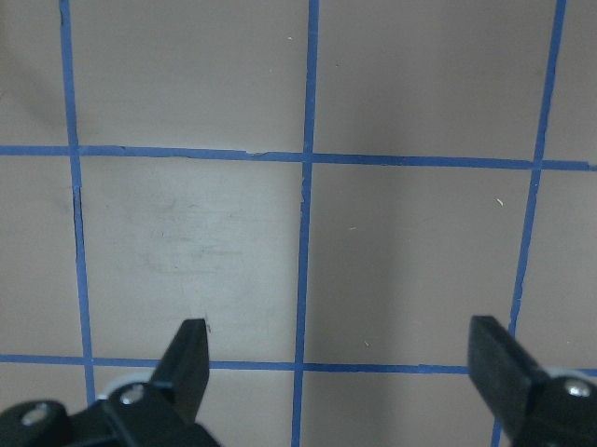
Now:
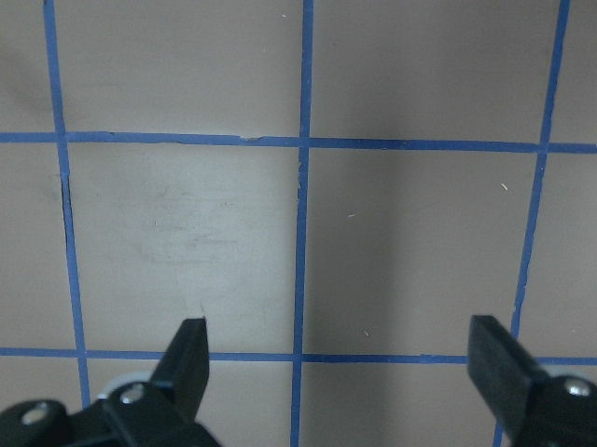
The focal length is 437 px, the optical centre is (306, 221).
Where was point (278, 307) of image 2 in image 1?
[281, 317]
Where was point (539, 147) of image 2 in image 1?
[533, 164]
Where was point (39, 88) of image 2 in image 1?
[54, 103]
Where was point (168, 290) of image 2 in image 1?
[174, 299]
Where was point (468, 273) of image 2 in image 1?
[466, 285]
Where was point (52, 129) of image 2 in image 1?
[66, 143]
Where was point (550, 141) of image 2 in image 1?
[544, 158]
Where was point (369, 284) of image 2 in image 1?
[370, 295]
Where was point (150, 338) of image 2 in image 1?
[156, 346]
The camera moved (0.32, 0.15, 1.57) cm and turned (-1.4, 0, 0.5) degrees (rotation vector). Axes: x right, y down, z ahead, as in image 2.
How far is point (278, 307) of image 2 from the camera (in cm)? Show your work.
Match in image 1: (281, 317)
Lens distortion: small
Corrected for the turn = (281, 317) rotated by (1.4, 0, -0.5) degrees = (282, 306)
Disparity in x = 282 - 278 = 4 px, too small to triangulate
Depth by eye ≈ 47.0 cm
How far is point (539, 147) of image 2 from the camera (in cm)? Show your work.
Match in image 1: (533, 164)
Lens distortion: small
Corrected for the turn = (533, 164) rotated by (1.4, 0, -0.5) degrees = (533, 151)
Disparity in x = 533 - 539 = -6 px, too small to triangulate
Depth by eye ≈ 43.2 cm
